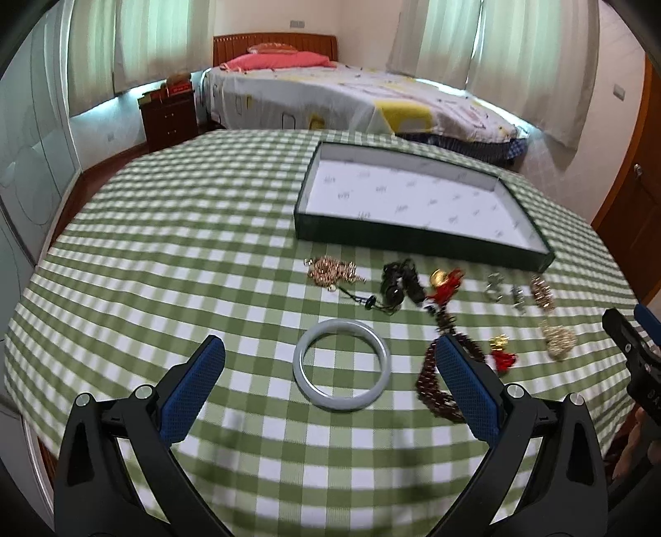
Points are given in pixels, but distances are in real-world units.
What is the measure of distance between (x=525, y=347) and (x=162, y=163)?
62.2cm

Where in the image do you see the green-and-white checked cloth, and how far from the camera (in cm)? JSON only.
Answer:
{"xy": [165, 269], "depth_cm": 21.8}

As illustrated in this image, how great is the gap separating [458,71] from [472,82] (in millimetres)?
135

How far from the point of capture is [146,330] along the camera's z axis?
171 millimetres

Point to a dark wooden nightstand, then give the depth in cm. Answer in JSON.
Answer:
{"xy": [169, 115], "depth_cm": 142.6}

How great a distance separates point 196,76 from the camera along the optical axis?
1.510 meters

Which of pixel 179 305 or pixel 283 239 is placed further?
pixel 283 239

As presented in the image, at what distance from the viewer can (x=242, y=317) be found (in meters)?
0.194

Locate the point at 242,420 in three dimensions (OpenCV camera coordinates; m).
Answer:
(-0.059, 0.102, 0.139)

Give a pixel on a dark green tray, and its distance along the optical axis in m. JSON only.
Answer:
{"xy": [413, 243], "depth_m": 0.249}

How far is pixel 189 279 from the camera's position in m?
0.213

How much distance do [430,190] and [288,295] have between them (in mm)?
277

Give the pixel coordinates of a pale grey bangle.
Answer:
[303,384]

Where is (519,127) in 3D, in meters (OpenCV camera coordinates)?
(1.262, -0.934, 1.157)

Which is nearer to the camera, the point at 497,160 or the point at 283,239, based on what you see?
the point at 283,239

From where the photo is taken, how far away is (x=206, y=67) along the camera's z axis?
59.01 inches

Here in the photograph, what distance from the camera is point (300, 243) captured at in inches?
10.12

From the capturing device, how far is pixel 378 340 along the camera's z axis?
0.182 meters

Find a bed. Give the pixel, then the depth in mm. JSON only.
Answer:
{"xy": [351, 95], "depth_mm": 569}

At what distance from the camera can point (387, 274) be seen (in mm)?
226

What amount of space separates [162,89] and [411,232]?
2.224m

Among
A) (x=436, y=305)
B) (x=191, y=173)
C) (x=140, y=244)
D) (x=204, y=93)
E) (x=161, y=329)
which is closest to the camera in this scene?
(x=161, y=329)
